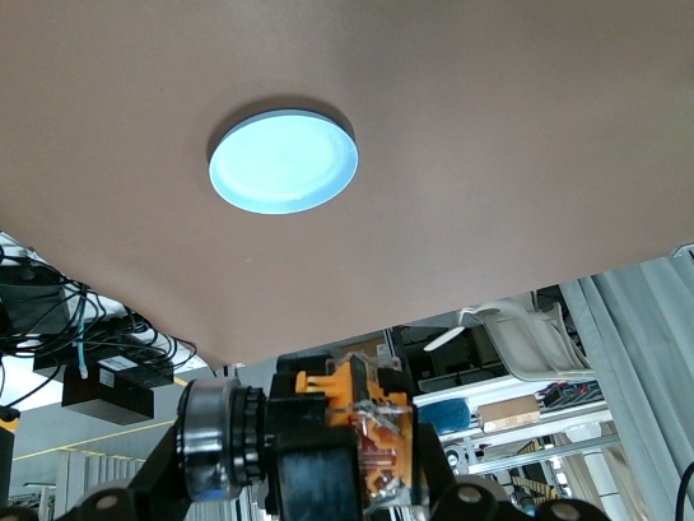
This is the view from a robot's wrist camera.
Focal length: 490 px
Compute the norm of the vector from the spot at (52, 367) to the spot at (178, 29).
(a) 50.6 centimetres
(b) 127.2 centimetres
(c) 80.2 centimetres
(c) 80.2 centimetres
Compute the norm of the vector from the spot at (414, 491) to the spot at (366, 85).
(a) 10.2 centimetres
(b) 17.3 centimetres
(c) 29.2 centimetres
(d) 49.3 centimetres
(d) 49.3 centimetres
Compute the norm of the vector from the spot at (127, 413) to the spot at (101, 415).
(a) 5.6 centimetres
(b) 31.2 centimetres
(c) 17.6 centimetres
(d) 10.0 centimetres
(a) 5.6 centimetres
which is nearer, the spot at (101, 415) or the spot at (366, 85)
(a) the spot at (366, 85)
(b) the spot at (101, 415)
(a) the spot at (366, 85)
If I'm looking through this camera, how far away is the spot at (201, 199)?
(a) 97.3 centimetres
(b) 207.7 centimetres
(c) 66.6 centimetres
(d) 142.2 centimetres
(c) 66.6 centimetres
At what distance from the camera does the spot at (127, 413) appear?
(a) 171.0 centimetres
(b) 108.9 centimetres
(b) 108.9 centimetres
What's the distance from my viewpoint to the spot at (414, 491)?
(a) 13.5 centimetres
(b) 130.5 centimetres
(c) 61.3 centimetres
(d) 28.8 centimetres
(a) 13.5 centimetres
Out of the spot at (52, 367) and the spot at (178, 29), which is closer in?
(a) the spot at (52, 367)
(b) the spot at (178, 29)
(b) the spot at (178, 29)
